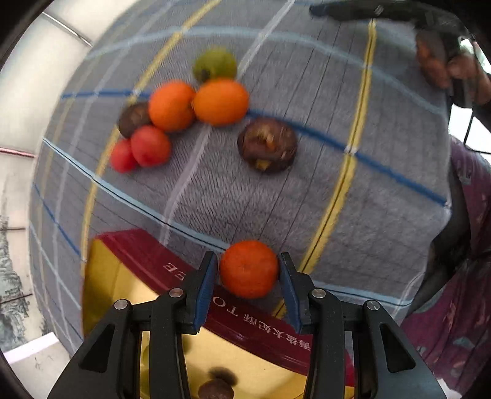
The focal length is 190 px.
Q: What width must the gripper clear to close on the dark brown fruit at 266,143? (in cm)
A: 3.7
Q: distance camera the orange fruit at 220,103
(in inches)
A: 4.3
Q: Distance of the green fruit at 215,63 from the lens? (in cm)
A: 10.8
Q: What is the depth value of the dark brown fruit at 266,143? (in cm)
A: 10.9
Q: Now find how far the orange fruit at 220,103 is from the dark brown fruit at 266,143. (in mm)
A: 41
